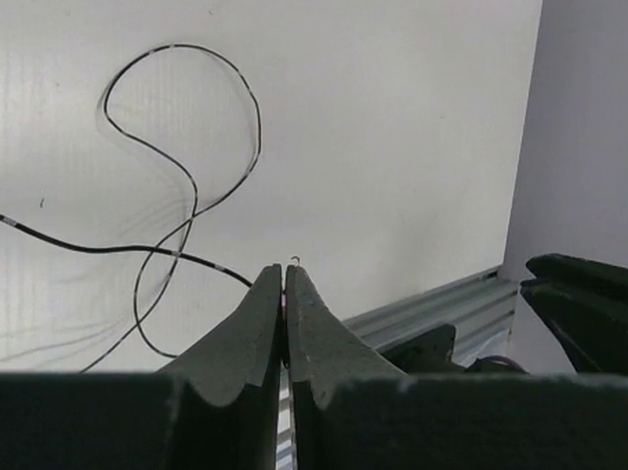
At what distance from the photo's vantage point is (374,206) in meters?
0.478

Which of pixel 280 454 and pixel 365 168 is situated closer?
pixel 280 454

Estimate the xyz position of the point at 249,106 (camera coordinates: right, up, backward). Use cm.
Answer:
(-4.2, 8.2, -34.3)

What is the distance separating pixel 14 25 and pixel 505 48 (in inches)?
21.19

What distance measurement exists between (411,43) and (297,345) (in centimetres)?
43.1

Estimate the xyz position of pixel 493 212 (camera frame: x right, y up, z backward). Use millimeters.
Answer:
(224, 28, -687)

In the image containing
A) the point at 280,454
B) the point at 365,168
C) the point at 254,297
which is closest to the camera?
the point at 280,454

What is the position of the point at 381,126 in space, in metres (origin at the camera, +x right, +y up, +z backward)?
(0.057, 0.093, -0.460)

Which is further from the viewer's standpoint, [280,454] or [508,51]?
[508,51]

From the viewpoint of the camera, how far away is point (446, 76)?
527 millimetres

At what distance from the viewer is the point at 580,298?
0.670 feet

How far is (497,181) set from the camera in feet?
2.221

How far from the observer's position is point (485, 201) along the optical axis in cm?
66.0

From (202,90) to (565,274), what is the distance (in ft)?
0.707

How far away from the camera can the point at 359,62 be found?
1.378 feet

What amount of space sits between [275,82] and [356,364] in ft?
0.986

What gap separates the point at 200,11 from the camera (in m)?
0.300

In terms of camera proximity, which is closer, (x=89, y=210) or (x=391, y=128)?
(x=89, y=210)

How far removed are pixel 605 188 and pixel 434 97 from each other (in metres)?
0.330

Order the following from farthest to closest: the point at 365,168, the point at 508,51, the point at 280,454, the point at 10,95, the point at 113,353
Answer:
1. the point at 508,51
2. the point at 365,168
3. the point at 113,353
4. the point at 10,95
5. the point at 280,454

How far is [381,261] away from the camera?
505mm

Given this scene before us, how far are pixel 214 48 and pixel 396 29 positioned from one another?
19.6 cm

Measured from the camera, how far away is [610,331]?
19.9 centimetres
